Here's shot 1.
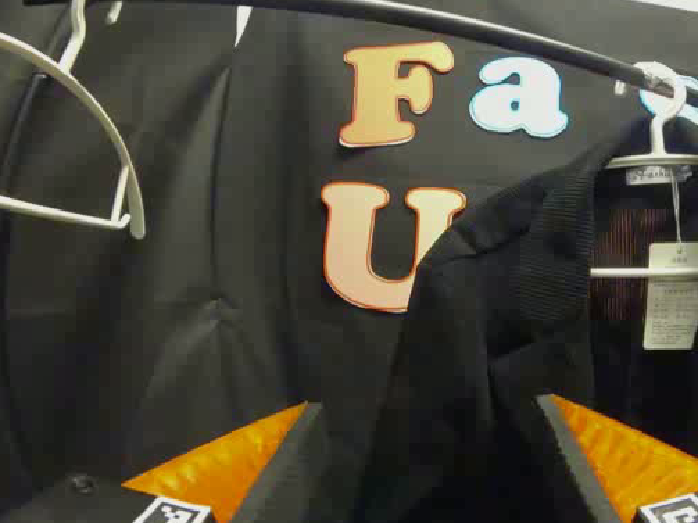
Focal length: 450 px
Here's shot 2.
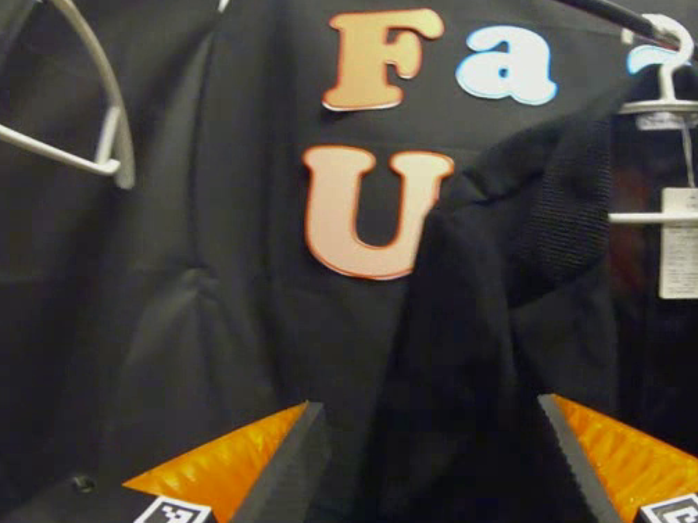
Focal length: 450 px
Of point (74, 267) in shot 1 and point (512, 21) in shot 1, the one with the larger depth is point (512, 21) in shot 1.
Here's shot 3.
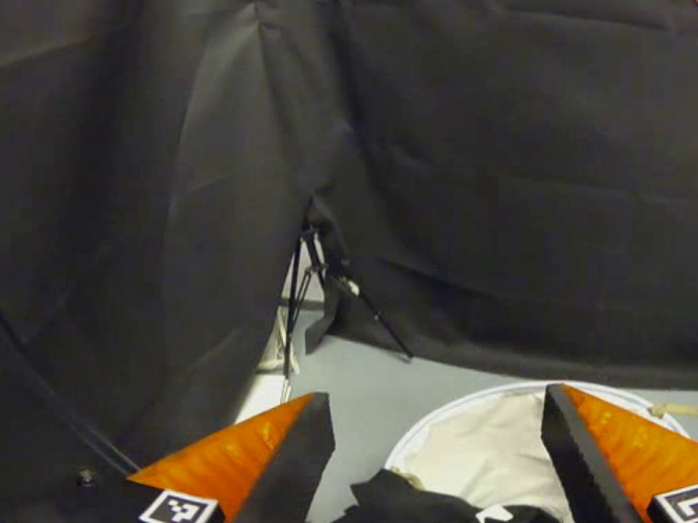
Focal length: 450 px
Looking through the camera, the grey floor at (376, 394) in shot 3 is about 43 in away.
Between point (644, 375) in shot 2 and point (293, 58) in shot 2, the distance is 41 in.
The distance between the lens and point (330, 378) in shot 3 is 45 in.
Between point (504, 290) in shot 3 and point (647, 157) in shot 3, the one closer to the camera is point (647, 157) in shot 3.
